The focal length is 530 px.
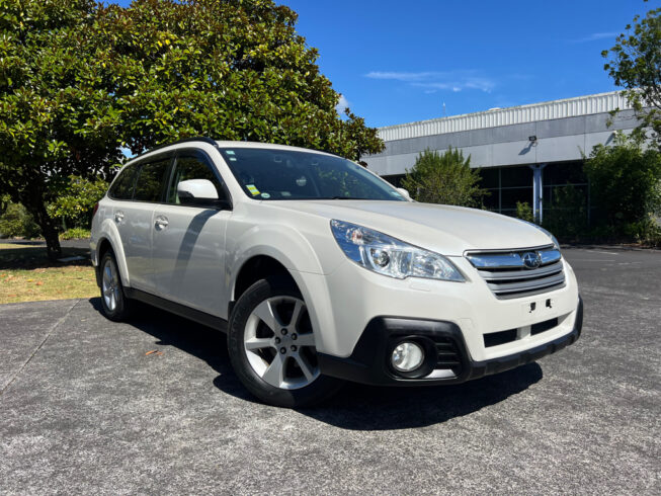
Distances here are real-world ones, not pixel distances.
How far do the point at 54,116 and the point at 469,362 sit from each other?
30.8ft

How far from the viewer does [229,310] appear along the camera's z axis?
136 inches

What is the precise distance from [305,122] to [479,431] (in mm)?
8662

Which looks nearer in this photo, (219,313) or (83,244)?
(219,313)

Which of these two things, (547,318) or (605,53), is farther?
(605,53)

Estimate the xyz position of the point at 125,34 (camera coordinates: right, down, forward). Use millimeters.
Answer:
(-4165, -4319, 10688)

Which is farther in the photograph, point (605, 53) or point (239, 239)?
point (605, 53)

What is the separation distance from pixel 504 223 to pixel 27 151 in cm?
931

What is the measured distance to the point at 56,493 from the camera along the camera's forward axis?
7.18 ft

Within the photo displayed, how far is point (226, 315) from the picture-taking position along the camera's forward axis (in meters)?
3.48

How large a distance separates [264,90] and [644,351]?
8.27 meters

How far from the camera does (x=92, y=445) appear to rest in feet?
8.61

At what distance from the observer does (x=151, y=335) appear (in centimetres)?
496

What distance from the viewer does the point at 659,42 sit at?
1825 cm

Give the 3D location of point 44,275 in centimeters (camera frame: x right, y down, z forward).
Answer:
(-540, 53, 995)

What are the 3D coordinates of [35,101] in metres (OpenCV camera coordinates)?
(-5.19, -2.58, 9.29)

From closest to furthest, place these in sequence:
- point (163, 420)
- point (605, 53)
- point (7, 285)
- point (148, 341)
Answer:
point (163, 420), point (148, 341), point (7, 285), point (605, 53)

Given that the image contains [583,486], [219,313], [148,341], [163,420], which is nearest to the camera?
[583,486]

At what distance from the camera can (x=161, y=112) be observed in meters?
9.53

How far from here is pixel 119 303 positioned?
532 cm

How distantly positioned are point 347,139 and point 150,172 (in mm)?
7727

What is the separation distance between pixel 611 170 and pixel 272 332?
2240cm

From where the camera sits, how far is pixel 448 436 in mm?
2729
